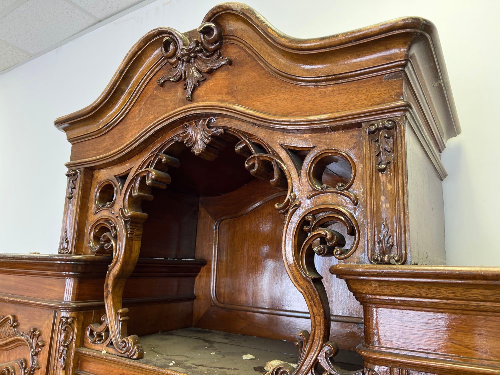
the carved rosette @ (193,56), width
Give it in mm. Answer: ~204 millimeters
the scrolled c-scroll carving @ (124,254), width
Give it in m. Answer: ~0.128 meters
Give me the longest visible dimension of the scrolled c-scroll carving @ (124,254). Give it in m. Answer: ~0.522 meters
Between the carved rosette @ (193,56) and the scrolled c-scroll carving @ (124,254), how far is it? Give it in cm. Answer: ~53.5 centimeters
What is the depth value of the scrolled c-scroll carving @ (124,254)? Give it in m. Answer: ~1.465 meters
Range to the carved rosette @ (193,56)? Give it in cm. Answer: ~141.9 centimeters
